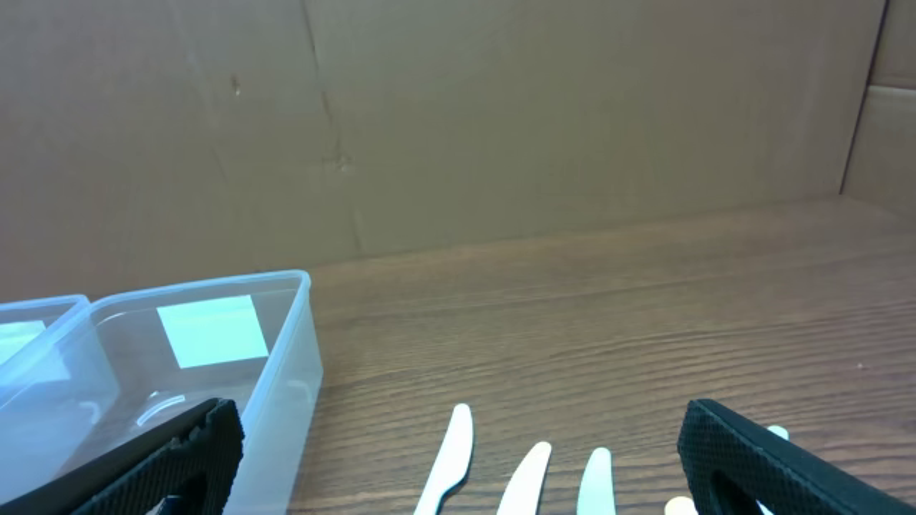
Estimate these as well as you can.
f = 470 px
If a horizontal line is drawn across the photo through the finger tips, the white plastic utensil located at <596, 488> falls below it.
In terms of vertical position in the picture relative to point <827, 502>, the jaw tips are further up.
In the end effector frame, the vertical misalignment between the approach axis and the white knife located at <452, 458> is 0.19 m down.
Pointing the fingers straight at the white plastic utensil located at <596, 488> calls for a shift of 0.09 m to the right and 0.17 m down.
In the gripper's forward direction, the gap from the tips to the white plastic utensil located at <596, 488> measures 0.12 m.
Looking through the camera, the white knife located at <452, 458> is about 0.31 m away.
